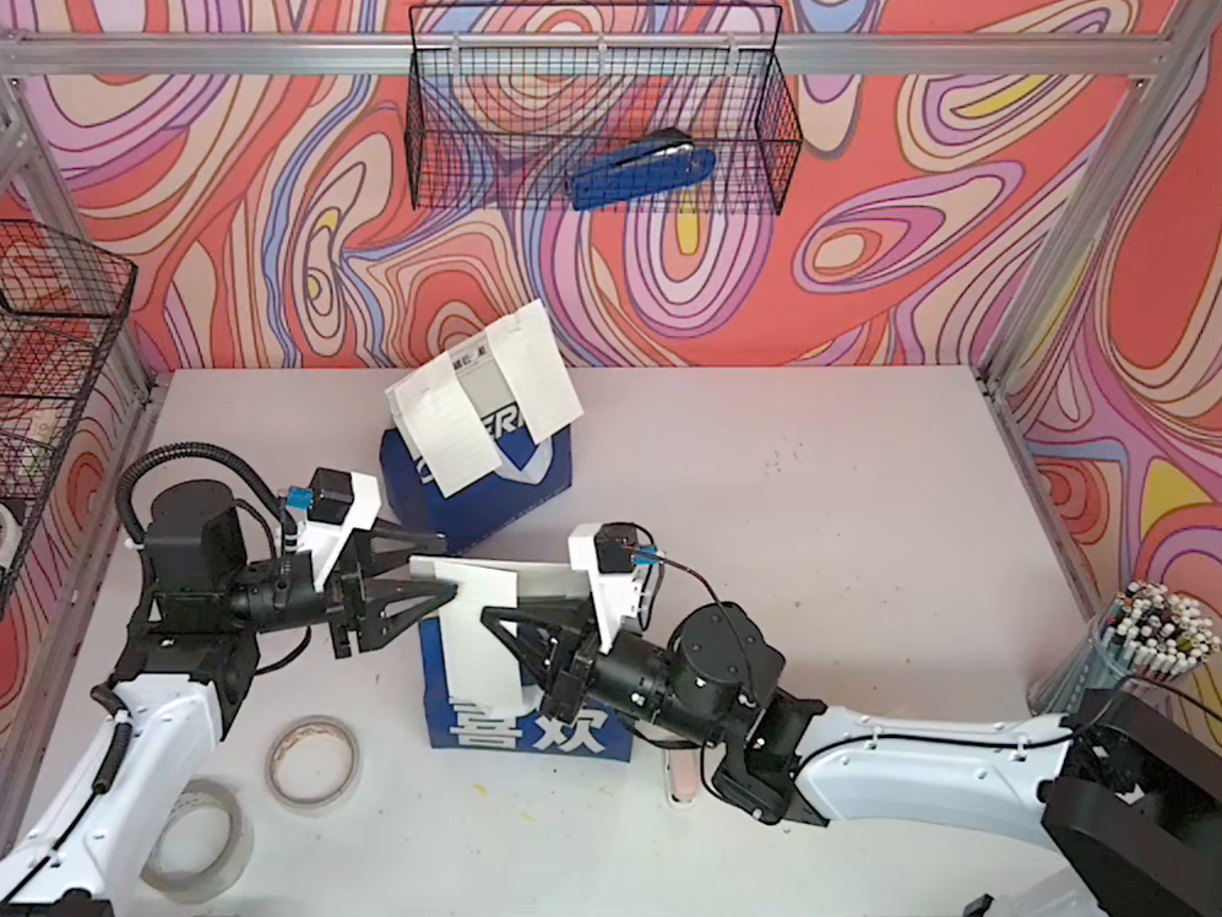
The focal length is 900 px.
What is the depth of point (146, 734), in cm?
53.5
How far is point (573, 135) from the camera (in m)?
1.01
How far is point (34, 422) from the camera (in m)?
0.82
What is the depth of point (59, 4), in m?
0.88
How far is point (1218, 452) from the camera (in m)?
0.87
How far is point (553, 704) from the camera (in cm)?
66.7
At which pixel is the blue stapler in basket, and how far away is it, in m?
(668, 158), 0.903 m
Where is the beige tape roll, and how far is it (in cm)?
(314, 764), 89.0 cm
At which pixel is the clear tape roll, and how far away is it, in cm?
(204, 844), 83.5 cm
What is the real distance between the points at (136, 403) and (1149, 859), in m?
1.21
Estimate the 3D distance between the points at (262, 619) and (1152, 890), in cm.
56.1
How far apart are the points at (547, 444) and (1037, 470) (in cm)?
68.2
